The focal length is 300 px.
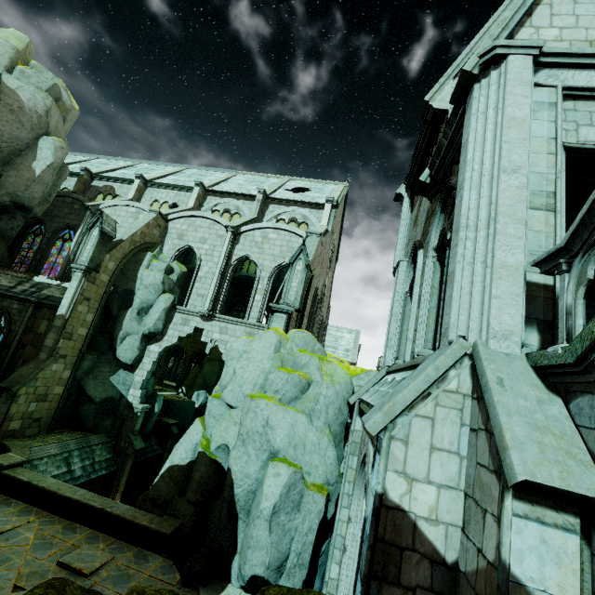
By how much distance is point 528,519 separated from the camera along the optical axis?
2.81 metres

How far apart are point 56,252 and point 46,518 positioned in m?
39.3

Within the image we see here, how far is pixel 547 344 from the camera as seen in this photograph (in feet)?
13.1

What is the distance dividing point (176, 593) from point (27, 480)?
10900 millimetres

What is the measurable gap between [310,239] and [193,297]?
885cm

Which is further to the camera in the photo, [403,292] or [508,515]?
[403,292]

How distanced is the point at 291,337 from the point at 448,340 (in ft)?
30.6

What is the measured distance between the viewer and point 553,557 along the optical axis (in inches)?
107

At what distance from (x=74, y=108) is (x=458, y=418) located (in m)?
32.8

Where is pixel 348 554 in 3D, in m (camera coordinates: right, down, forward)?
(1.36, 6.89, 7.98)

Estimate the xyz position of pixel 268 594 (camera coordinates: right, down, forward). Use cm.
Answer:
(-29, 290, 290)

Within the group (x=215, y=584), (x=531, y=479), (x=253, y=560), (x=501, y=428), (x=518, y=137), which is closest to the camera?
(x=531, y=479)

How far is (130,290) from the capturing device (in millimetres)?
19219

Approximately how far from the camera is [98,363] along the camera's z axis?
1809 cm

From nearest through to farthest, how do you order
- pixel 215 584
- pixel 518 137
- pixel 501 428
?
pixel 501 428 < pixel 518 137 < pixel 215 584

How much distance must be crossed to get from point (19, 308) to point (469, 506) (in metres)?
22.7

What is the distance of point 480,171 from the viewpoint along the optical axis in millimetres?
4918

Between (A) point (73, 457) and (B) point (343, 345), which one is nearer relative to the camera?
(A) point (73, 457)

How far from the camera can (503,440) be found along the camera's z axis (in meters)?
2.98

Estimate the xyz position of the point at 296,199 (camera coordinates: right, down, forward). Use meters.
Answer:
(-0.12, -8.33, 25.28)

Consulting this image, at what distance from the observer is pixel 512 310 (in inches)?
158

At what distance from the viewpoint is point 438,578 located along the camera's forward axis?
3.51 m

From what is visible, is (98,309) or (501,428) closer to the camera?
(501,428)
